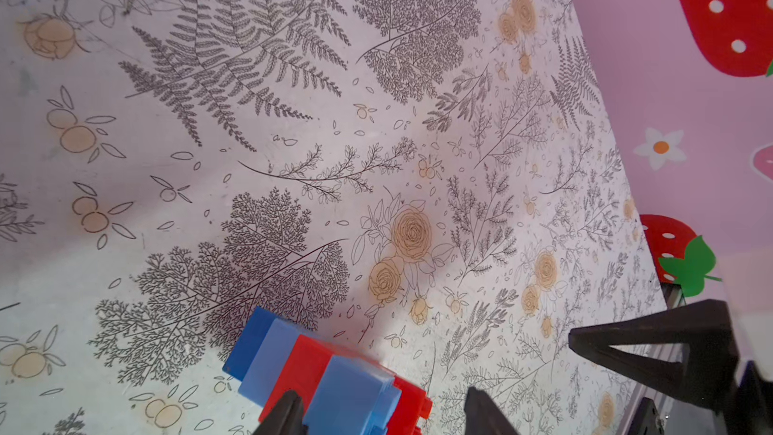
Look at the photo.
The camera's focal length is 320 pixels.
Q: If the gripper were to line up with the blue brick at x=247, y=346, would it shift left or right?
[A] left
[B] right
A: [A] left
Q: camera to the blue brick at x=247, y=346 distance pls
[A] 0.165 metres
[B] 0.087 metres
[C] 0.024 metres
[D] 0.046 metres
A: [A] 0.165 metres
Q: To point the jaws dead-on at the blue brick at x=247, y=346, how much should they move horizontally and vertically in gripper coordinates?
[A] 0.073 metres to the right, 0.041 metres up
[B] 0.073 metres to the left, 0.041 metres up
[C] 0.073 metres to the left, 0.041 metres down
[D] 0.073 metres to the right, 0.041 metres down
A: [C] 0.073 metres to the left, 0.041 metres down
